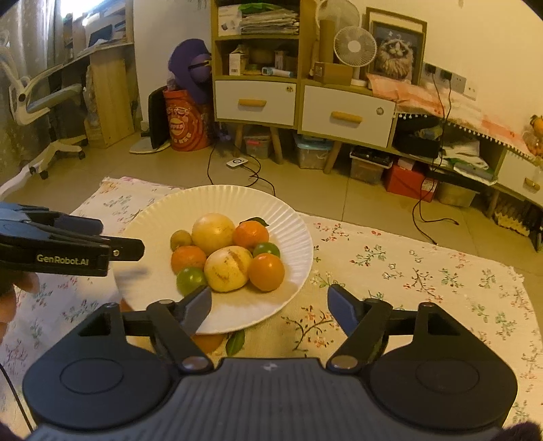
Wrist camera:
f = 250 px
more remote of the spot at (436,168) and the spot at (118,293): The spot at (436,168)
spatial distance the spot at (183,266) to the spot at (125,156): 136cm
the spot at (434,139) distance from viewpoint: 77cm
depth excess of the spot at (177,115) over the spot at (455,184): 28cm
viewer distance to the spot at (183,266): 24cm
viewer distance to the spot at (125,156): 127cm
